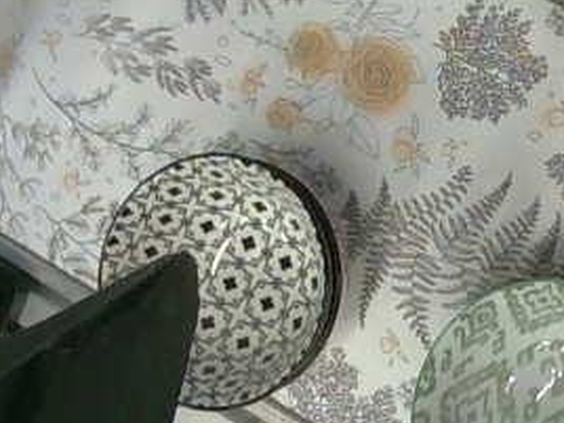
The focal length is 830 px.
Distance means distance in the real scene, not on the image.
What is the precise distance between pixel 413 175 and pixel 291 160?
70 mm

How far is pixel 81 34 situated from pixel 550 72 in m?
0.28

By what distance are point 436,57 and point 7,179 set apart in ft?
0.92

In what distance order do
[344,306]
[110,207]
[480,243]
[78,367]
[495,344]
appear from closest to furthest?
[78,367], [495,344], [480,243], [344,306], [110,207]

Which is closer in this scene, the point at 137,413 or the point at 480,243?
the point at 137,413

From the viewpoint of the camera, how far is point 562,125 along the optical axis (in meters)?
0.38

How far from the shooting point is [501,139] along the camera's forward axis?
15.65 inches

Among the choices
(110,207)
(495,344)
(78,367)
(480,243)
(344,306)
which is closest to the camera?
(78,367)

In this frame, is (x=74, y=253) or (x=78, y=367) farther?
(x=74, y=253)

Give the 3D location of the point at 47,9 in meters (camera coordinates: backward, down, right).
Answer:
(-0.530, -0.125, -0.142)

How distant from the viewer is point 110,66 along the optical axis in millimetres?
507

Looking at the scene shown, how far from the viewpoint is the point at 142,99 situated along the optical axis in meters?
0.50

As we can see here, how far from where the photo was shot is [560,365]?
35.9 centimetres

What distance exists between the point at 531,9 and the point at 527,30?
0.035 feet

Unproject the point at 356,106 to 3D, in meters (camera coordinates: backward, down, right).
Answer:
(-0.434, -0.056, 0.040)

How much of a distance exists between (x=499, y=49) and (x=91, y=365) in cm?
33.4

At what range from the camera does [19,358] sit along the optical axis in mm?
101

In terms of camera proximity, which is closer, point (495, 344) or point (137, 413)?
point (137, 413)

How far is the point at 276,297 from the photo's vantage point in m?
0.38

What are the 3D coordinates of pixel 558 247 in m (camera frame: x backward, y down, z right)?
(-0.384, 0.018, 0.133)

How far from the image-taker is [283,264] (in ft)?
1.23

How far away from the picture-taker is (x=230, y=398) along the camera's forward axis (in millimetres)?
377
